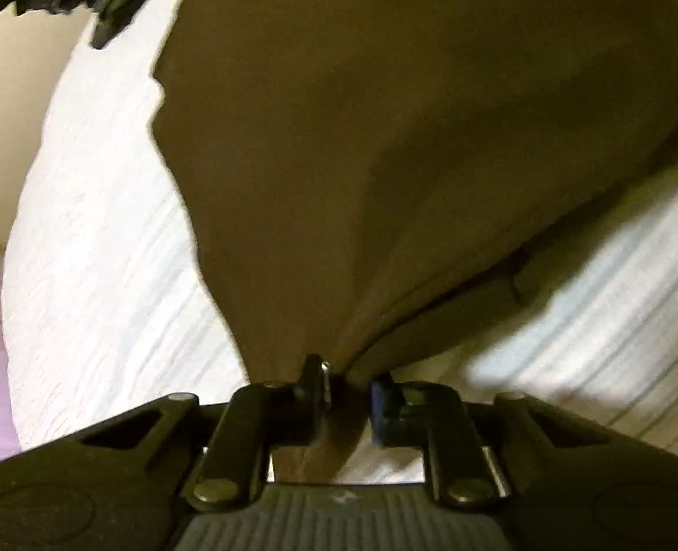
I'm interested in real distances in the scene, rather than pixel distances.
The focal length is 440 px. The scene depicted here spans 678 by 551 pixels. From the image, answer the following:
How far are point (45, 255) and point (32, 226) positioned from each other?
24.8 cm

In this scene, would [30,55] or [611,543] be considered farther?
[30,55]

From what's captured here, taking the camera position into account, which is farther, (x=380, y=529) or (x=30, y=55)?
(x=30, y=55)

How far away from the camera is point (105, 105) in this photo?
0.577 metres

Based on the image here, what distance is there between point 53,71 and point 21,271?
4.174ft

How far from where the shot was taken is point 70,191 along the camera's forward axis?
2.097ft

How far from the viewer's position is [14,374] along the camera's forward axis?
3.120 ft

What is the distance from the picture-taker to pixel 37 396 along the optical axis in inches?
27.72

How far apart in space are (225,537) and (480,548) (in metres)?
0.037

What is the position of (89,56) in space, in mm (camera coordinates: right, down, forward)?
(-575, -497, 791)

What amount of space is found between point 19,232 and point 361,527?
55.58 inches

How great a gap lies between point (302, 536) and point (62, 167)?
3.011 feet

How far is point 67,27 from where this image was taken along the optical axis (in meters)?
1.480

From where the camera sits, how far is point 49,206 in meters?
0.778

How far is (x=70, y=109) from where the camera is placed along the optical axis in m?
0.800

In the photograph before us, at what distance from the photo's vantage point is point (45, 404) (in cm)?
65.1

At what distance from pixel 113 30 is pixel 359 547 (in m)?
0.907

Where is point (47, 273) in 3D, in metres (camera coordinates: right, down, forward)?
(-0.558, -0.004, 0.703)

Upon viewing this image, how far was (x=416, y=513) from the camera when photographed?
0.197 feet

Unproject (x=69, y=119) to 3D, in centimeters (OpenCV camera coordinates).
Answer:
(-59.0, -33.8, 78.0)
